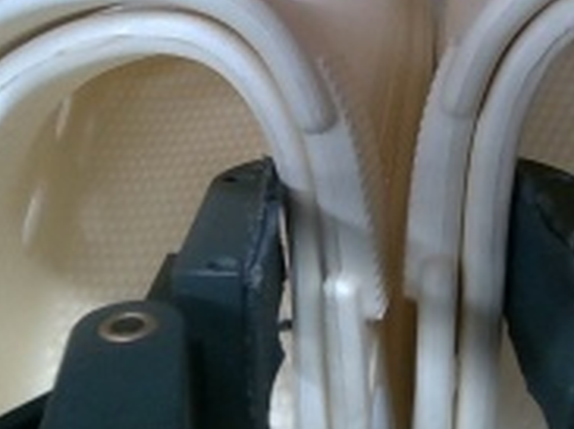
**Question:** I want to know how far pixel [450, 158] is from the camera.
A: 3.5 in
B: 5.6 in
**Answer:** A

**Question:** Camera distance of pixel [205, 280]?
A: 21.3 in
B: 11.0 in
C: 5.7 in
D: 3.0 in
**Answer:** D

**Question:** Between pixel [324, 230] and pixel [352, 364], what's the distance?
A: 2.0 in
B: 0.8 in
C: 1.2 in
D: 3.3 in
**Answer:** B

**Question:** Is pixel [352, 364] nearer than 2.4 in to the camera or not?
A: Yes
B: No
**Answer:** B

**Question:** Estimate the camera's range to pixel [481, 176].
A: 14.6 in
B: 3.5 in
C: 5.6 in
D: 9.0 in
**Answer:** B

